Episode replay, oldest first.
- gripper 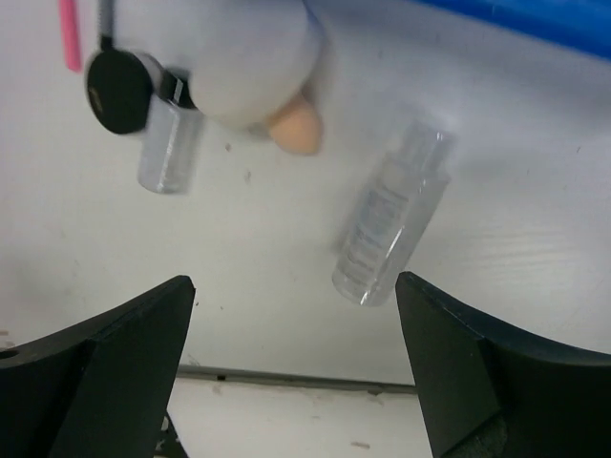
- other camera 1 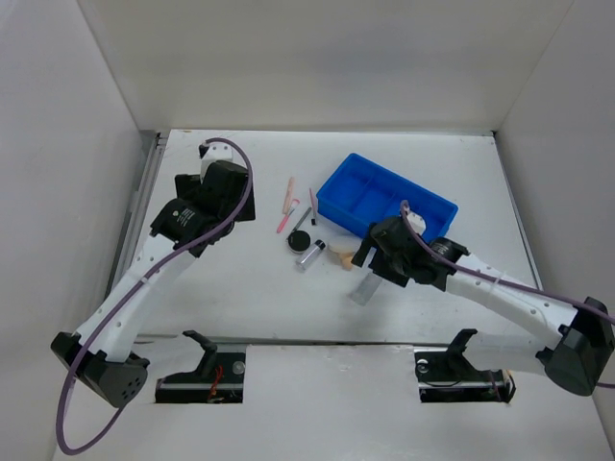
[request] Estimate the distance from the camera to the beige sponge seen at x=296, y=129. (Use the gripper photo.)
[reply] Approximately 9.2 in.
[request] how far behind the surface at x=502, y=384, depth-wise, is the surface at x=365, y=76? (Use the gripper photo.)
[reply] Approximately 6.4 in.
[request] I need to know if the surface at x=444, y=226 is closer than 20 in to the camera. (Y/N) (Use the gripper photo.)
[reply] Y.
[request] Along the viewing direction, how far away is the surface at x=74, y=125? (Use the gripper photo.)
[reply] Approximately 13.7 in.
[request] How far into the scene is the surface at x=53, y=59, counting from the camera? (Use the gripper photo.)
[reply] Approximately 13.0 in.
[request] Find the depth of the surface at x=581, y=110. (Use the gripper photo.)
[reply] Approximately 7.6 in.
